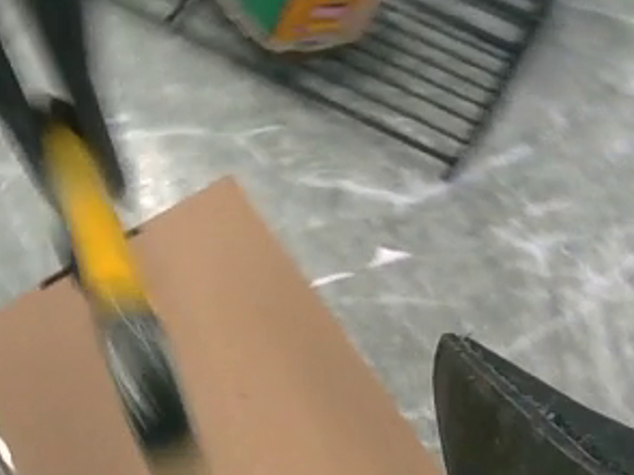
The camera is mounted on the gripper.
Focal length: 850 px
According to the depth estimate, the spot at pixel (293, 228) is 21.0 inches from the camera.
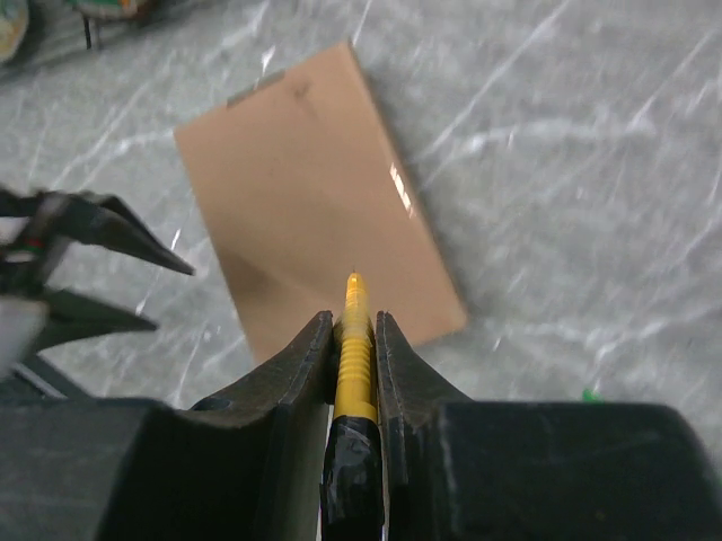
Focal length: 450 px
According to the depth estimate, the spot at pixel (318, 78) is 14.9 inches from the camera.
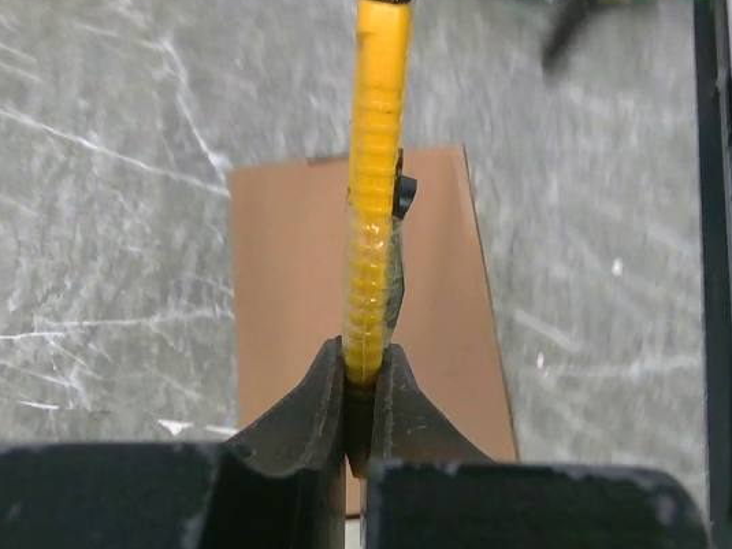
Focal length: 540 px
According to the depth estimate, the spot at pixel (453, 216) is 15.6 inches from the camera.
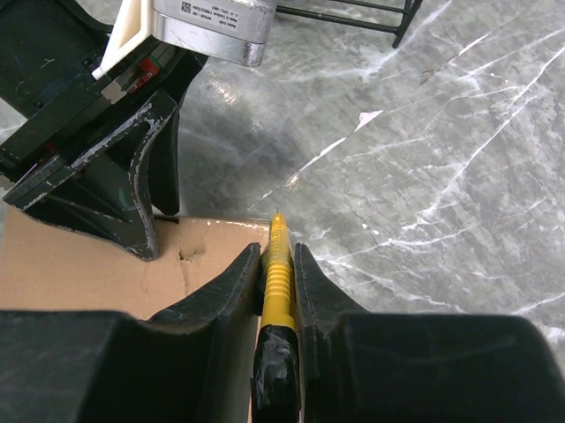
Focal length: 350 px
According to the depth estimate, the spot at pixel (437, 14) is 11.6 inches from the camera.
